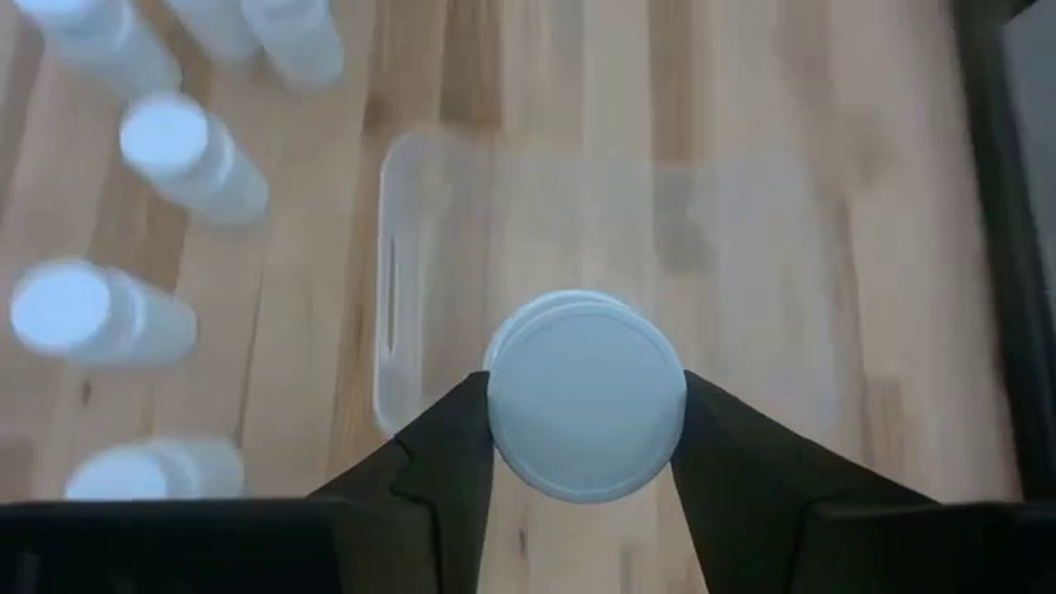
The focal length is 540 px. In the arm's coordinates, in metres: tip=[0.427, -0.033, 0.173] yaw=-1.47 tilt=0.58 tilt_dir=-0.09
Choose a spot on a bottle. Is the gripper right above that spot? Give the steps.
Bottle: at (182, 150)
Going straight down, the gripper lands at: (579, 394)
Error right in the picture ≈ -0.144 m
Error up in the picture ≈ 0.105 m
Picture right, in the arm's axes = (cos(yaw), sin(yaw)) = (cos(-1.47), sin(-1.47)) = (0.101, -0.995)
Picture up, in the arm's axes = (-sin(yaw), cos(yaw)) = (0.995, 0.101)
Move = error right × picture right + error up × picture up = -0.144 × (0.101, -0.995) + 0.105 × (0.995, 0.101) = (0.090, 0.154) m
New position = tip + move = (0.427, -0.033) + (0.090, 0.154) = (0.517, 0.121) m
Distance to move = √(0.090² + 0.154²) = 0.178 m
Lined up (within 0.02 m)? 0.178 ≥ 0.02, so no
